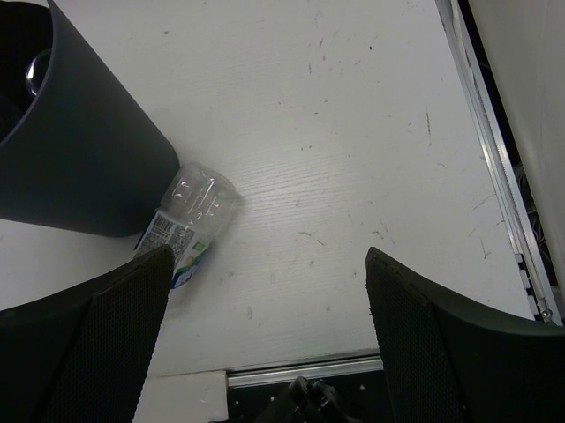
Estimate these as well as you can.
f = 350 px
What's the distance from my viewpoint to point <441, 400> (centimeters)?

7.7 centimetres.

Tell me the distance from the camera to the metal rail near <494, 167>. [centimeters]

41.9 centimetres.

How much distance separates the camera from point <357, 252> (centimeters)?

41.0 centimetres.

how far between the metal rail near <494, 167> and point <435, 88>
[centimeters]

12.5 centimetres.

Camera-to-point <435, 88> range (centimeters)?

44.4 centimetres.

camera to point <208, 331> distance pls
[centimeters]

41.2 centimetres.

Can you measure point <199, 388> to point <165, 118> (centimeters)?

35.4 centimetres.

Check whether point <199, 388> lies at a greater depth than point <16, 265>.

No.

